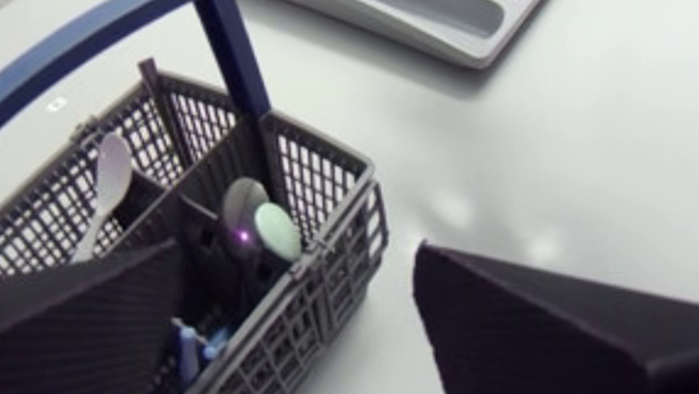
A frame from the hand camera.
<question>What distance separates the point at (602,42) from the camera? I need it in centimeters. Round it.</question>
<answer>About 48 centimeters from the camera.</answer>
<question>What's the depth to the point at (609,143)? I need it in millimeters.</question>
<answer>Its depth is about 408 millimeters.</answer>
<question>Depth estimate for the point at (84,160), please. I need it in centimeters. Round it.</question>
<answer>The camera is 28 centimeters from the point at (84,160).</answer>
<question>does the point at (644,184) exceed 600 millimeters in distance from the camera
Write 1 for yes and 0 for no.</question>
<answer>0</answer>
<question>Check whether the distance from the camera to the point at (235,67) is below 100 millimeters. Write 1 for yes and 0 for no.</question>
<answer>0</answer>
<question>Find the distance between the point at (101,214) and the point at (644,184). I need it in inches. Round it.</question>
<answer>It comes to 15 inches.</answer>
